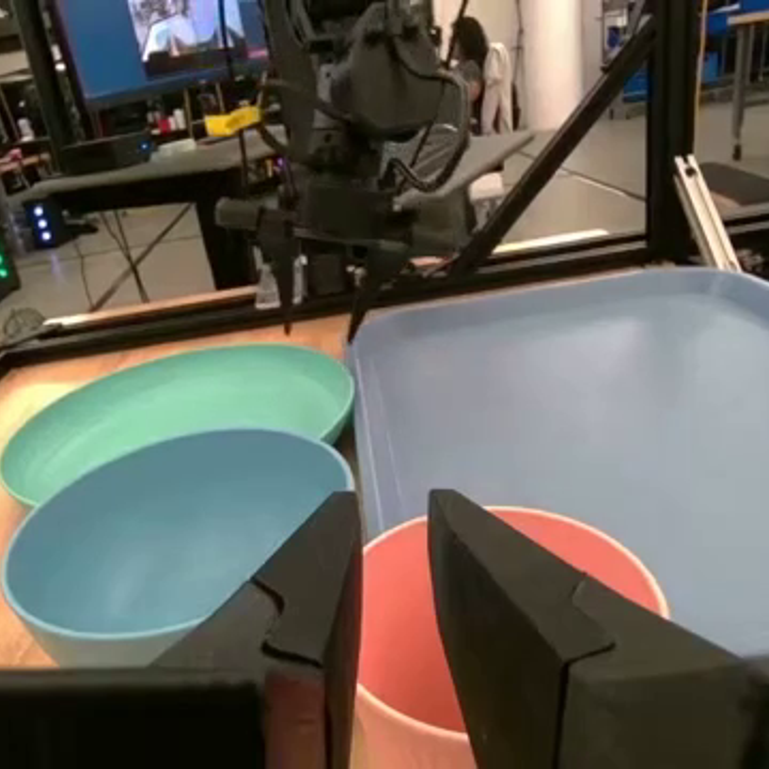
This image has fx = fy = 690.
Where along the depth axis is the tray located at column 665, row 404, counting from the camera?
Answer: 17.9 in.
Give me the depth of the blue bowl located at column 137, row 547.
Answer: 14.7 in.
Measure the sideways offset of the blue bowl located at column 137, row 547 from the jaws.
Answer: Left by 4.4 in.
Is it a move to the right to line the TCP up with the tray located at column 665, row 404? Answer yes or no.
Answer: Yes.
Please tell me if, in the camera image, the end effector must shift up or down to be aimed at the blue bowl located at column 137, row 547.
Answer: Down.
